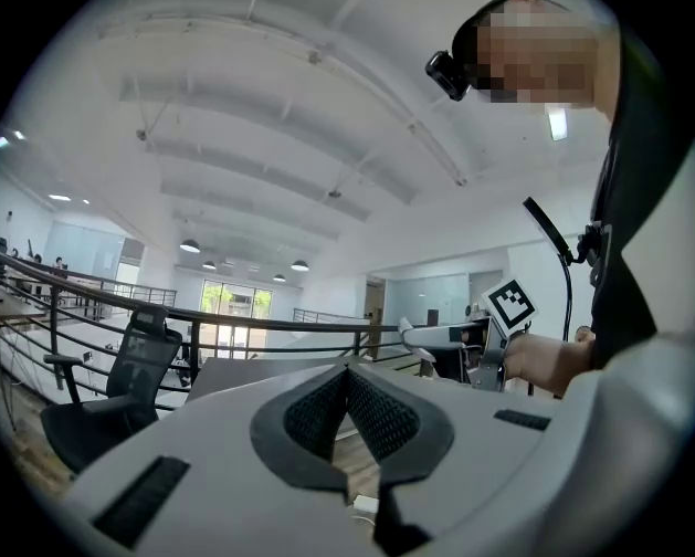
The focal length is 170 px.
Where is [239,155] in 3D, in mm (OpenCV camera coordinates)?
(-1589, -1816, 1870)

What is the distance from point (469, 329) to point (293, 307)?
18.814 ft

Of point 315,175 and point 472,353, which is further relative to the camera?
point 315,175

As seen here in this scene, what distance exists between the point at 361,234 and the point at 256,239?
282.6 cm

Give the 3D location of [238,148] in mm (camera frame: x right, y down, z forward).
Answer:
(-1546, -1843, 1758)

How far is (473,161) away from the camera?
157.3cm

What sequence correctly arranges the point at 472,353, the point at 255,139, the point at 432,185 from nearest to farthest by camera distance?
the point at 472,353 → the point at 255,139 → the point at 432,185

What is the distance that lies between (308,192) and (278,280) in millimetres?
3468

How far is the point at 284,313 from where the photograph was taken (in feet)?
17.494

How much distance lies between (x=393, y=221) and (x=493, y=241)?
1731 mm

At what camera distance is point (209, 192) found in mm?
2532

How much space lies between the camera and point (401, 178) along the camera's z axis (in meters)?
2.313

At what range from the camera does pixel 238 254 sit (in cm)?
467.6

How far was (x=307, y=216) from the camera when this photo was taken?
11.539 ft

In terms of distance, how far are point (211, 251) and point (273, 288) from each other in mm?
2308

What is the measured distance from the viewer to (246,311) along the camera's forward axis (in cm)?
475.0

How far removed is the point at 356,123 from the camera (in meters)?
1.504

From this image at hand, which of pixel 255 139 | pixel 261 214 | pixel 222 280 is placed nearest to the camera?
pixel 255 139

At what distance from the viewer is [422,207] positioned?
2.576m

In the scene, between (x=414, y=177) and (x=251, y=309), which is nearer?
(x=414, y=177)

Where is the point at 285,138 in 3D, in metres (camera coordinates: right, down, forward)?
(-0.804, -1.823, 1.728)

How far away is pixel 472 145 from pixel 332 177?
2.019 m

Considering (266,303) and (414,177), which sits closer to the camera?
(414,177)
